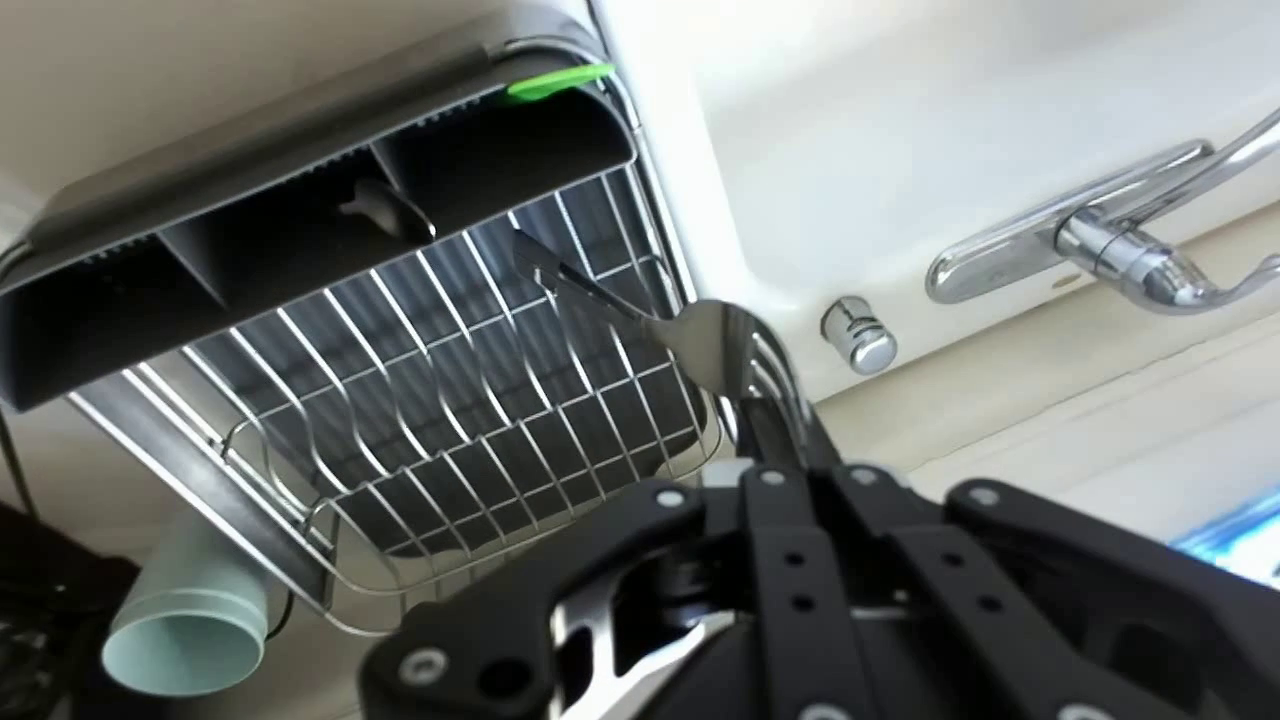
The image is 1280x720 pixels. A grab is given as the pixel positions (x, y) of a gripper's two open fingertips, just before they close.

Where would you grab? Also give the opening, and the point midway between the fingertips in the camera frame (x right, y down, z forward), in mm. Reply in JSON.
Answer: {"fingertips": [[828, 359], [888, 312]], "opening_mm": 61, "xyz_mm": [178, -23, 606]}

